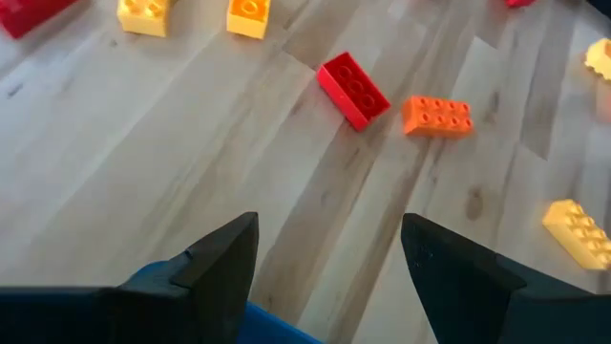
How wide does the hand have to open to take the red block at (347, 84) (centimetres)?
3.7 centimetres
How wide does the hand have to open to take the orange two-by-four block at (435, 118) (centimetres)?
3.4 centimetres
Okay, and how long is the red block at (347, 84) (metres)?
0.062 metres
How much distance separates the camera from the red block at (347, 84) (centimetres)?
26.4 centimetres
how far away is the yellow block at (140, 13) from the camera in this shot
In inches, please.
9.2 inches
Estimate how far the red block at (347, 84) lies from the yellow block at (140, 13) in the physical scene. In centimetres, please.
17.1 centimetres
